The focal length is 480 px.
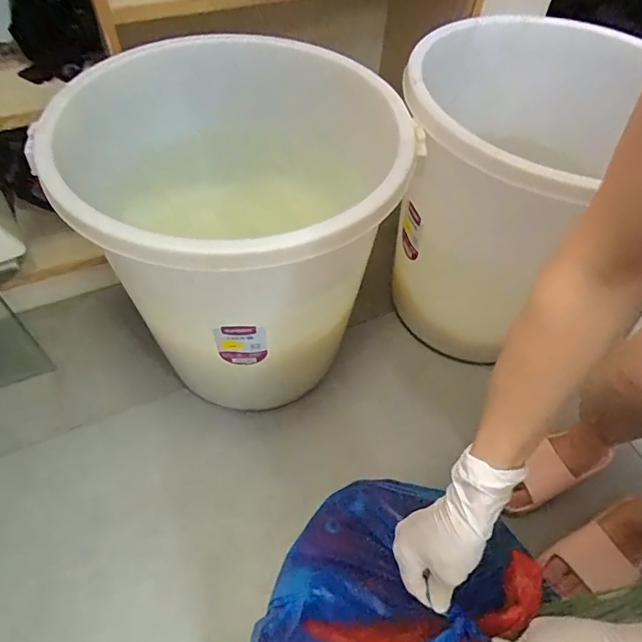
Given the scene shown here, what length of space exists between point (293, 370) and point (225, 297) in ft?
0.738

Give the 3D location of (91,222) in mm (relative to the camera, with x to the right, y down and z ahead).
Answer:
(-229, -99, 474)

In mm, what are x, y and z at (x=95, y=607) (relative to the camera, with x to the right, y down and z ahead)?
(-325, 414, 687)

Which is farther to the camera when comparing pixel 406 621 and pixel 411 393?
pixel 411 393

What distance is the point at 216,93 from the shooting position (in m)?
0.819

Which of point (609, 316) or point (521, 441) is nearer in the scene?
point (609, 316)

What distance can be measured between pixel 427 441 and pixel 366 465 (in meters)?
0.118

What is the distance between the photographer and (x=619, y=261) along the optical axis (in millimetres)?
328

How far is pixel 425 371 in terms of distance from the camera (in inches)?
37.60

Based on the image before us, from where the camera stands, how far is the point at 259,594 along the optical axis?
0.699 meters

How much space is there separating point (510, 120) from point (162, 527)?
93.4 centimetres

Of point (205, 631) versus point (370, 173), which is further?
point (370, 173)

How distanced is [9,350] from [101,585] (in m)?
0.449

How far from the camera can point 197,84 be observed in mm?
774

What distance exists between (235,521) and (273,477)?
0.091 metres

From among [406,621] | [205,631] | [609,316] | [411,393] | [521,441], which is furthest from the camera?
[411,393]

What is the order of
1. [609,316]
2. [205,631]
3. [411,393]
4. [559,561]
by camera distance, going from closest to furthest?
[609,316] < [205,631] < [559,561] < [411,393]

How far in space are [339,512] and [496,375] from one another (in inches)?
14.15

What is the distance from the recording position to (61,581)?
706mm

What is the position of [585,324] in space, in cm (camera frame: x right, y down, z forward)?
(19.2, 0.3, 34.4)

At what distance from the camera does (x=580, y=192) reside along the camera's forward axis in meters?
0.565

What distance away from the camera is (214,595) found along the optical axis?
70.2 centimetres

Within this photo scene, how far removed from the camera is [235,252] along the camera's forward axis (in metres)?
0.459
